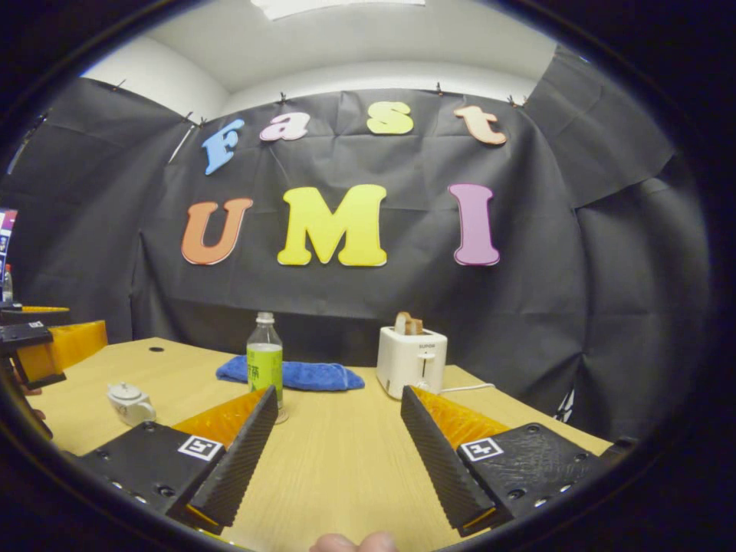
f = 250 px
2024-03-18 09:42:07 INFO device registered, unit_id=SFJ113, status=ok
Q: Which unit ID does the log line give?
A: SFJ113
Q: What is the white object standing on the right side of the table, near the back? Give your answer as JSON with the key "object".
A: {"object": "toaster"}
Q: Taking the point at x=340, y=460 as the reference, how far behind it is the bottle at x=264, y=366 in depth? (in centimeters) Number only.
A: 9.7
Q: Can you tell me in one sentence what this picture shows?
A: A fisheye view shows a gripper's two jaws over a light wooden table with household items on it, in front of a black curtain decorated with colorful letters.
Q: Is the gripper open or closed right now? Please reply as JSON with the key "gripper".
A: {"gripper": "open"}
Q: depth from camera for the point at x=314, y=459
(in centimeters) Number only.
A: 24.2
